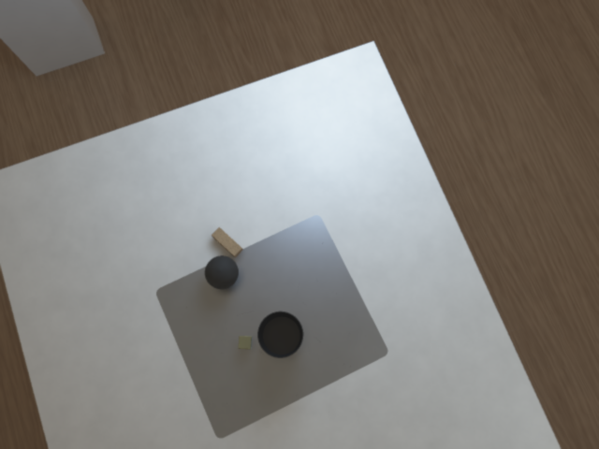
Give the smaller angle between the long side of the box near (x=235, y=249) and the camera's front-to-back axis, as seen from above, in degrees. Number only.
49
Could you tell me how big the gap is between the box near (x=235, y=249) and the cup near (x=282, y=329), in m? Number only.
0.143
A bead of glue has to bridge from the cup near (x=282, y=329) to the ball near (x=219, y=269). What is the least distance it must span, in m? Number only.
0.096
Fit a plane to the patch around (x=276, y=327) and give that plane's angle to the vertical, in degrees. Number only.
90
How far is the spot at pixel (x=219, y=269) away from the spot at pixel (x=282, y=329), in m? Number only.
0.173
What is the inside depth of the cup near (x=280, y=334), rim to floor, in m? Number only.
0.072
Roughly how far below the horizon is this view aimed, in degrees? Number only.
77
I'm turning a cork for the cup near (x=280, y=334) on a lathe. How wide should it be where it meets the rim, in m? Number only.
0.082
